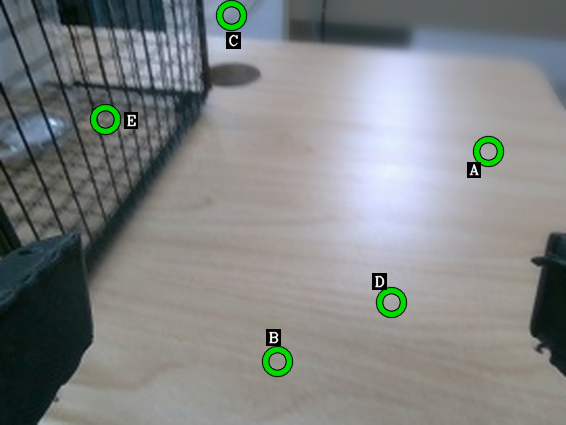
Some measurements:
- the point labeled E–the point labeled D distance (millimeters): 229
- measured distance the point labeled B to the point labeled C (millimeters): 2671
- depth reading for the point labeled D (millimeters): 192
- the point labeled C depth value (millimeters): 2555
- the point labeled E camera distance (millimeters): 308
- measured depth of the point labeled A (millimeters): 286
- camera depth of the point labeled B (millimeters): 169
